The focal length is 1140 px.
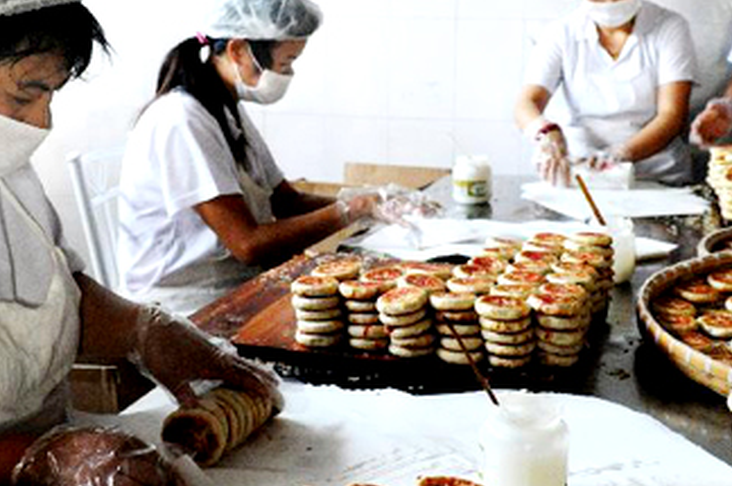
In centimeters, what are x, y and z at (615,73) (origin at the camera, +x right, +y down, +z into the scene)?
(113, -77, 510)

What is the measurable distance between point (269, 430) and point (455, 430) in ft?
1.16

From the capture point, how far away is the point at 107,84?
6.16m

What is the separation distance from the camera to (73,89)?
6234 mm

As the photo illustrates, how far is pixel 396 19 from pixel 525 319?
357cm

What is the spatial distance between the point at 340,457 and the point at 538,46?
11.7 ft

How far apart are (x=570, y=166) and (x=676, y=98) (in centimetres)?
89

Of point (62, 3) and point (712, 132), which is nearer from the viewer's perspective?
point (62, 3)

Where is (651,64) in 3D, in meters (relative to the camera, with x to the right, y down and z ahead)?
(1.28, -0.80, 5.06)

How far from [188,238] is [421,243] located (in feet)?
2.80

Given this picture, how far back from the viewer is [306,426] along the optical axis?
7.24 ft

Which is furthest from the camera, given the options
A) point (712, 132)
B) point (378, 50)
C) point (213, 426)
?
point (378, 50)

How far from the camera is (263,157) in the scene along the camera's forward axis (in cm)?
429

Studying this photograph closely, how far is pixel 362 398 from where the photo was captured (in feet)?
7.64

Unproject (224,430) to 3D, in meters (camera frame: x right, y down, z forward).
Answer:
(-0.25, 0.33, 2.03)

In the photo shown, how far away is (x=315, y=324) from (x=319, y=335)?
0.09 feet

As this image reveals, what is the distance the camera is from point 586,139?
517 centimetres

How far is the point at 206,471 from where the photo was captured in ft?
6.59

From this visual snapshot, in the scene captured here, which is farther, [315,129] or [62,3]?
[315,129]

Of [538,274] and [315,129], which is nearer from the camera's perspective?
[538,274]

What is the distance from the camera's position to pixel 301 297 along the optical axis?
2488 millimetres

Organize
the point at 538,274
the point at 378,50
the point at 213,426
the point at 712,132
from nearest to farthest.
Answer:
the point at 213,426
the point at 538,274
the point at 712,132
the point at 378,50

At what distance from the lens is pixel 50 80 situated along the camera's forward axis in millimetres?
2145
